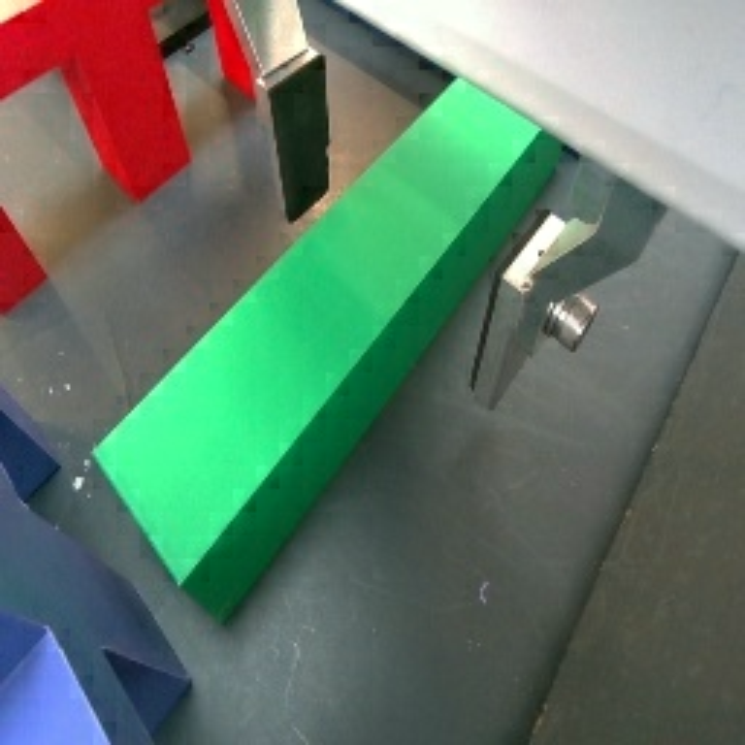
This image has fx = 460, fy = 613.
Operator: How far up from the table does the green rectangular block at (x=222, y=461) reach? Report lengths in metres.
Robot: 0.037
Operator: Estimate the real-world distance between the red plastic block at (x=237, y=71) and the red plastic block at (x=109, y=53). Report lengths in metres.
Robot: 0.074
